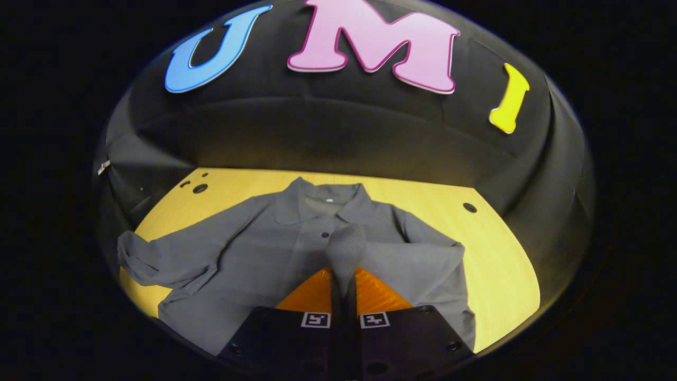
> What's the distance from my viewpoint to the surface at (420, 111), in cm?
32.2
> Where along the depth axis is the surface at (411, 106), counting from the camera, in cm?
31.3
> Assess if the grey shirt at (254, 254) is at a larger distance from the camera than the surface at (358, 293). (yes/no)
Yes.
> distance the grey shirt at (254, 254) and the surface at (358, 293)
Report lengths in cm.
23.2
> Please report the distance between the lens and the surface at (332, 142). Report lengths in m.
0.410
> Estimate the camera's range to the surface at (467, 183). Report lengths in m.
0.534
